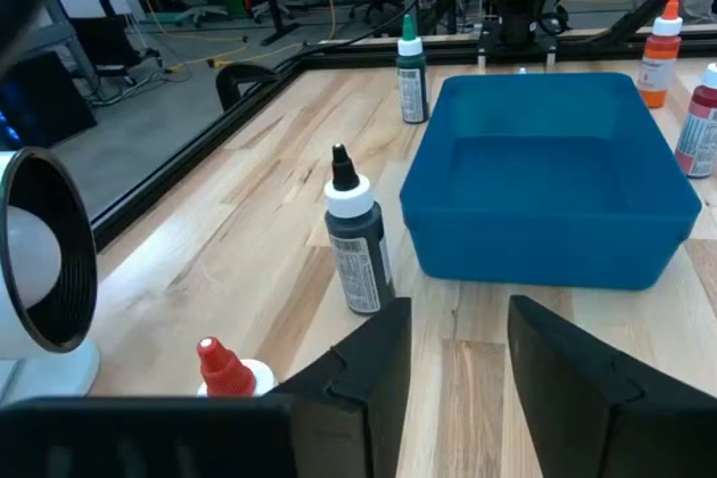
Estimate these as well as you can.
For the dark bottle near (357,246) to get to the red bottle near (225,369), it must be dragged across the image to the left.
toward the dark bottle near (357,246), the camera-relative depth direction for the red bottle near (225,369): farther
Considering only the image's vertical axis, the way the red bottle near (225,369) lies from the dark bottle near (357,246) is down.
